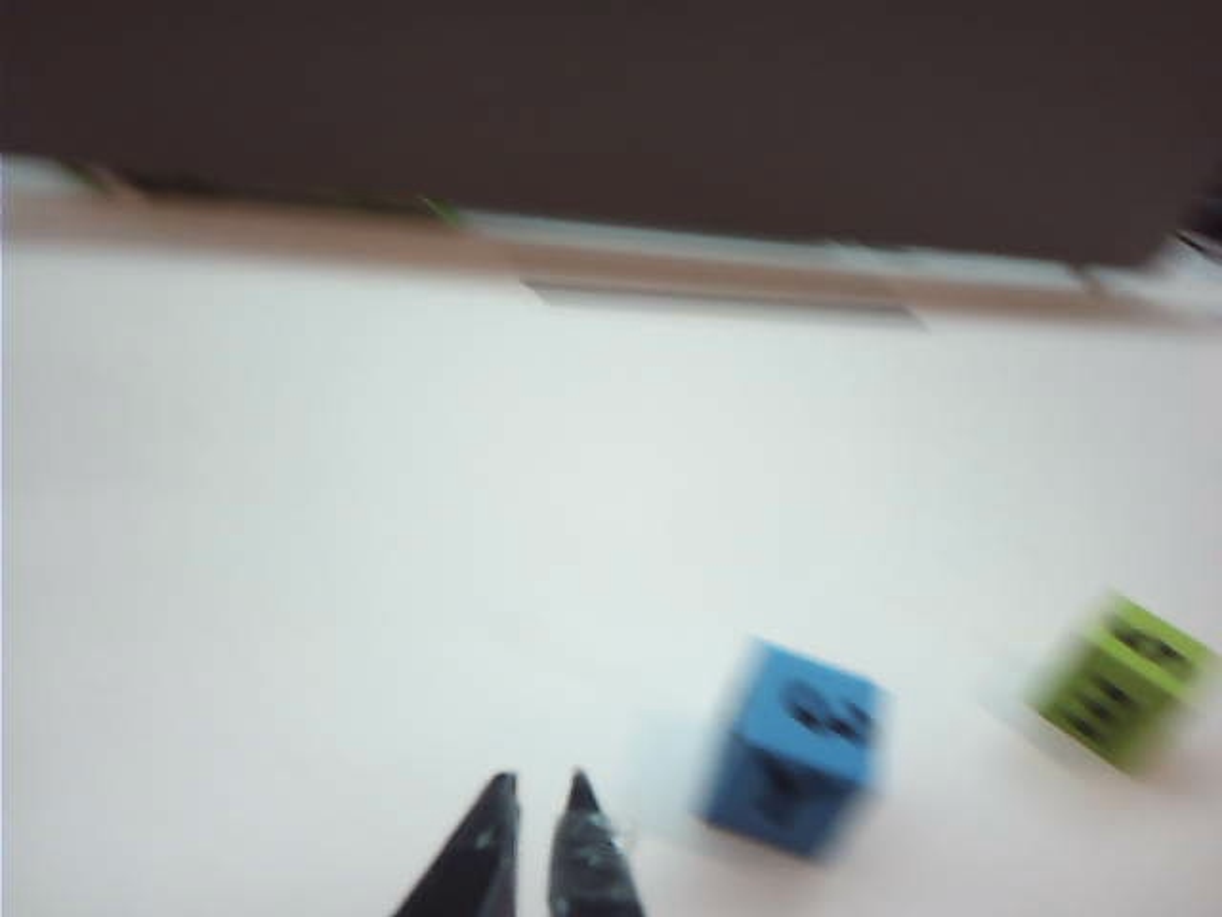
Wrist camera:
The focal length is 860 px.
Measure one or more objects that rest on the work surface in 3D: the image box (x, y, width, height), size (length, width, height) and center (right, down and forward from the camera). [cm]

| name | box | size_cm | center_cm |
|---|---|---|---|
| blue cube | [705, 644, 173, 212] | [4.8, 4.6, 5.5] | [6.8, 11.6, 33.3] |

